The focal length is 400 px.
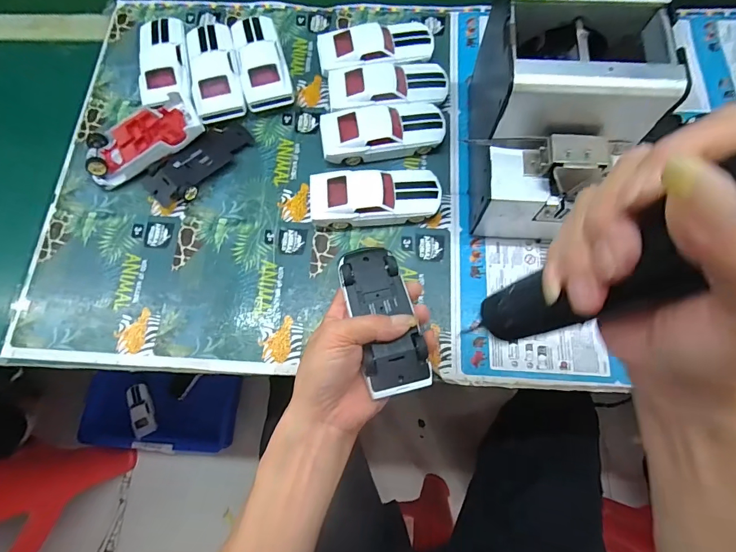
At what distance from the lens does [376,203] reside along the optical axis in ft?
1.247

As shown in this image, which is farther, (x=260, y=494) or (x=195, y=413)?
(x=195, y=413)

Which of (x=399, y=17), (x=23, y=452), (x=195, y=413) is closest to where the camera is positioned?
(x=399, y=17)

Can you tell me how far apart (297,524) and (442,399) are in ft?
2.601

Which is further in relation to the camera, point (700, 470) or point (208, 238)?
point (208, 238)

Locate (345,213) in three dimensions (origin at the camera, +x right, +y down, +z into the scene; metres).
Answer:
(-0.022, -0.061, 0.382)

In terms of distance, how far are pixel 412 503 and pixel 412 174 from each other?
28.97 inches

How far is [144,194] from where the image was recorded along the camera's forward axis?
1.386ft

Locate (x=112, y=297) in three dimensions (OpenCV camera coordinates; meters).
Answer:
(-0.254, 0.021, 0.394)

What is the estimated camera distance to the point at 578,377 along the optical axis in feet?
1.173

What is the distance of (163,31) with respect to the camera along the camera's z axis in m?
0.459

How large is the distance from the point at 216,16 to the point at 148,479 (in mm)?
1099

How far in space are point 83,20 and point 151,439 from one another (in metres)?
0.935

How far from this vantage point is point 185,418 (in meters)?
1.051

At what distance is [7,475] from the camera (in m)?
0.789

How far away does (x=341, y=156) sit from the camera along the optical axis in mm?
416

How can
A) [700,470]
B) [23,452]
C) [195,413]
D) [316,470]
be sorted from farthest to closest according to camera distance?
[195,413] > [23,452] > [316,470] > [700,470]

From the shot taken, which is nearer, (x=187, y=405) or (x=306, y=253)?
(x=306, y=253)

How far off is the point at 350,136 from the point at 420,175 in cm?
8.2

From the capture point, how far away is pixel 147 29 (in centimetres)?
46.2

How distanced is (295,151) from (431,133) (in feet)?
0.491

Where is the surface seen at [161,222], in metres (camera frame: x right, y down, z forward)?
(-0.218, -0.057, 0.417)

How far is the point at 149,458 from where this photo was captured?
105.6cm
